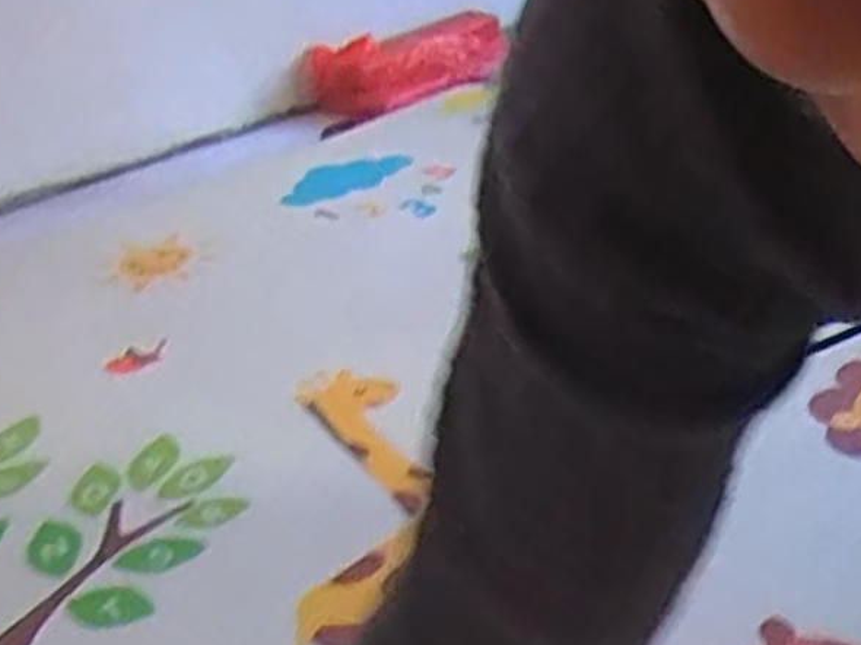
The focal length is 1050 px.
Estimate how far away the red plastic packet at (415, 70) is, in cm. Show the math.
Edges: (302, 90), (507, 44)
Physical size ≈ 32.3 cm
Apparent size = √((507 − 302)² + (90 − 44)²) = 210 px
Distance from the camera = focal length × physical size ÷ apparent size = 1050 × 32.3 ÷ 210 = 161.5 cm
